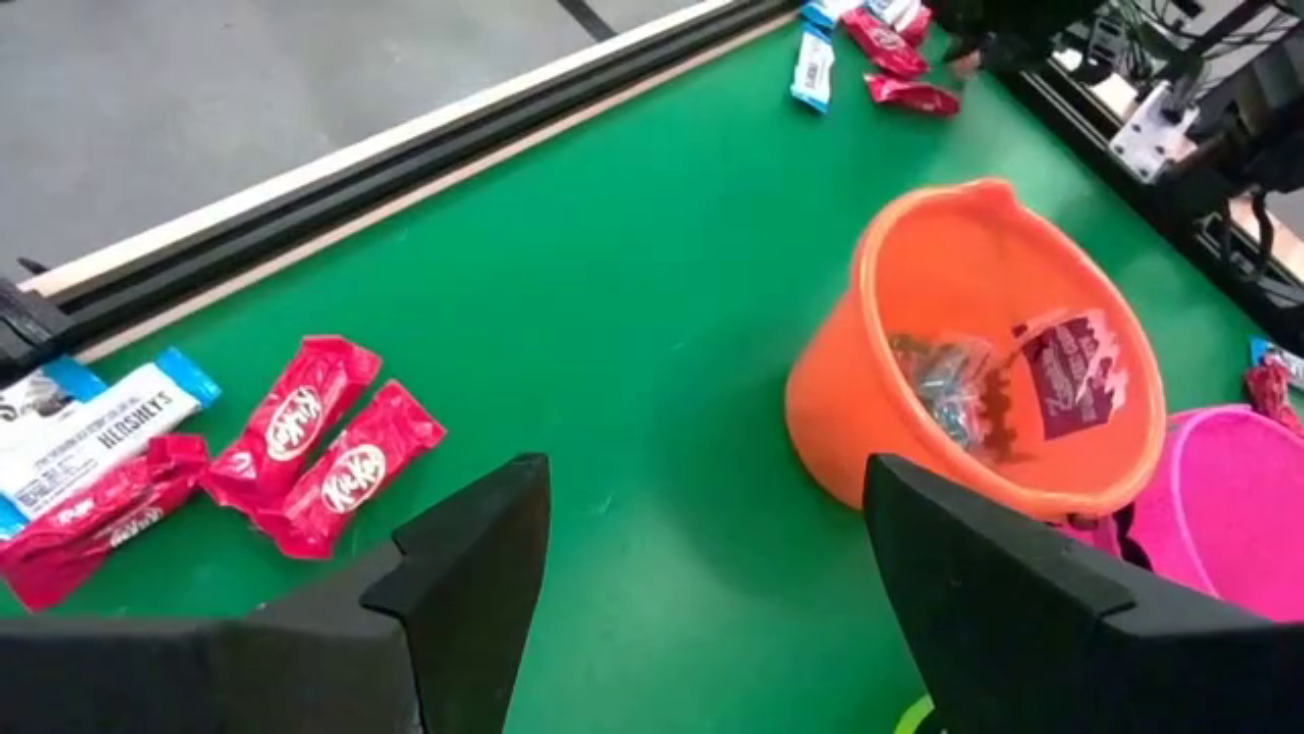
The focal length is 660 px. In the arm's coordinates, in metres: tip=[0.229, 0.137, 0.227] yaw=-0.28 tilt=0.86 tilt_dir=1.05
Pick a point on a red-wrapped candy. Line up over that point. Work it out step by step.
Red-wrapped candy: pixel (392, 431)
Going straight down, the gripper lands at: (541, 636)
Error right in the image ≈ -0.082 m
Error up in the image ≈ 0.089 m
Image right, in the arm's axes = (cos(yaw), sin(yaw)) = (cos(-0.28), sin(-0.28)) = (0.961, -0.276)
Image up, in the arm's axes = (-sin(yaw), cos(yaw)) = (0.276, 0.961)
Move = error right * image right + error up * image up = -0.082 * (0.961, -0.276) + 0.089 * (0.276, 0.961) = (-0.054, 0.108) m
Target = tip + move = (0.229, 0.137) + (-0.054, 0.108) = (0.175, 0.245) m
Length of the move = sqrt((-0.054)^2 + 0.108^2) = 0.121 m
Lined up before the move (within 0.02 m)? 0.121 >= 0.02, so no
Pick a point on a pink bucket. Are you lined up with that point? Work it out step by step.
Pink bucket: pixel (1215, 533)
Going straight down, the gripper lands at: (541, 636)
Error right in the image ≈ 0.395 m
Error up in the image ≈ 0.066 m
Image right, in the arm's axes = (cos(yaw), sin(yaw)) = (cos(-0.28), sin(-0.28)) = (0.961, -0.276)
Image up, in the arm's axes = (-sin(yaw), cos(yaw)) = (0.276, 0.961)
Move = error right * image right + error up * image up = 0.395 * (0.961, -0.276) + 0.066 * (0.276, 0.961) = (0.398, -0.046) m
Target = tip + move = (0.229, 0.137) + (0.398, -0.046) = (0.627, 0.091) m
Length of the move = sqrt(0.398^2 + (-0.046)^2) = 0.401 m
Lined up (within 0.02 m)? 0.401 >= 0.02, so no
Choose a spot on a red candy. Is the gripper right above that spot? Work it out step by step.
Red candy: pixel (56, 553)
Going straight down, the gripper lands at: (541, 636)
Error right in the image ≈ -0.196 m
Error up in the image ≈ 0.022 m
Image right, in the arm's axes = (cos(yaw), sin(yaw)) = (cos(-0.28), sin(-0.28)) = (0.961, -0.276)
Image up, in the arm's axes = (-sin(yaw), cos(yaw)) = (0.276, 0.961)
Move = error right * image right + error up * image up = -0.196 * (0.961, -0.276) + 0.022 * (0.276, 0.961) = (-0.182, 0.075) m
Target = tip + move = (0.229, 0.137) + (-0.182, 0.075) = (0.047, 0.212) m
Length of the move = sqrt((-0.182)^2 + 0.075^2) = 0.197 m
Lined up (within 0.02 m)? 0.197 >= 0.02, so no
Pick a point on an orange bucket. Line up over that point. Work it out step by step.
Orange bucket: pixel (970, 274)
Going straight down, the gripper lands at: (541, 636)
Error right in the image ≈ 0.209 m
Error up in the image ≈ 0.185 m
Image right, in the arm's axes = (cos(yaw), sin(yaw)) = (cos(-0.28), sin(-0.28)) = (0.961, -0.276)
Image up, in the arm's axes = (-sin(yaw), cos(yaw)) = (0.276, 0.961)
Move = error right * image right + error up * image up = 0.209 * (0.961, -0.276) + 0.185 * (0.276, 0.961) = (0.252, 0.120) m
Target = tip + move = (0.229, 0.137) + (0.252, 0.120) = (0.481, 0.257) m
Length of the move = sqrt(0.252^2 + 0.120^2) = 0.279 m
Lined up before the move (within 0.02 m)? 0.279 >= 0.02, so no
